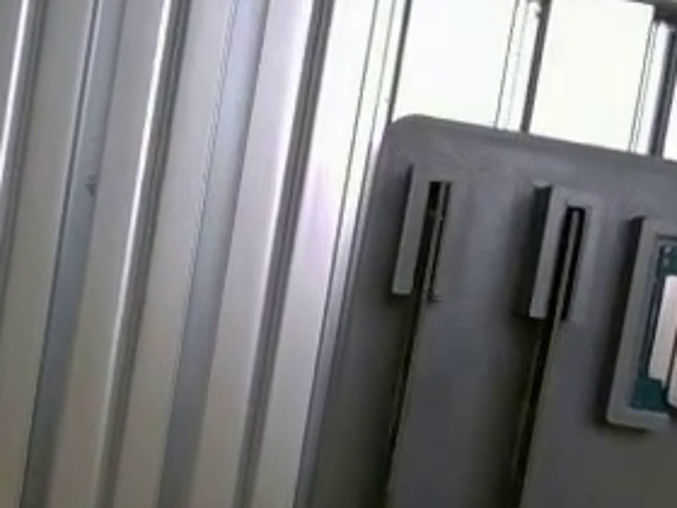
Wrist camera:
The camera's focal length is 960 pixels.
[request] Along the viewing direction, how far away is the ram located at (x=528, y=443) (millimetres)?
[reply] 265 millimetres.
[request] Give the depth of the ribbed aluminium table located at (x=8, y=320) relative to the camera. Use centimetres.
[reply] 28.2 centimetres.
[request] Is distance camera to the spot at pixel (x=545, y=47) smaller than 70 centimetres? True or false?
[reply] True.
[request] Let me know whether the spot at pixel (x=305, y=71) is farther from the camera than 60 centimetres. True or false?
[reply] False.
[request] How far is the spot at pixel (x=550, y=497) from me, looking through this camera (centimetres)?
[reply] 26.9 centimetres.
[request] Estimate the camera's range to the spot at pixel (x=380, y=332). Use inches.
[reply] 10.8 inches.
